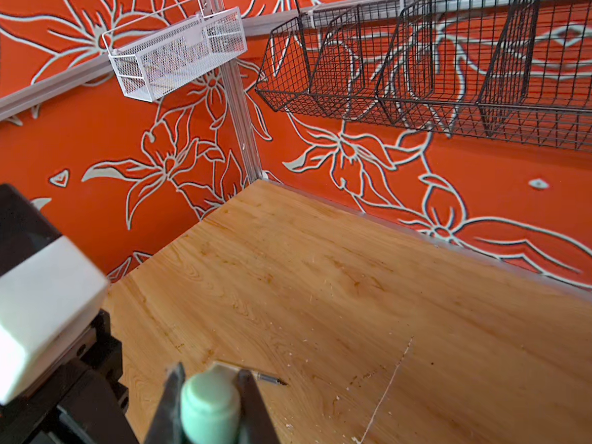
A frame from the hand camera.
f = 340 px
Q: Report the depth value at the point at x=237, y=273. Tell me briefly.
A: In camera coordinates, the point at x=237, y=273 has a depth of 712mm.
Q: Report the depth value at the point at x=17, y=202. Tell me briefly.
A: In camera coordinates, the point at x=17, y=202 has a depth of 87mm.
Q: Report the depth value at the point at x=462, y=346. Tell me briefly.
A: In camera coordinates, the point at x=462, y=346 has a depth of 554mm.
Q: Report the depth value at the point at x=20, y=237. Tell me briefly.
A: In camera coordinates, the point at x=20, y=237 has a depth of 82mm.
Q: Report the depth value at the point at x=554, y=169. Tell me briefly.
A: In camera coordinates, the point at x=554, y=169 has a depth of 558mm.
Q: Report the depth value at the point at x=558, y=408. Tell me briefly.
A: In camera coordinates, the point at x=558, y=408 has a depth of 488mm.
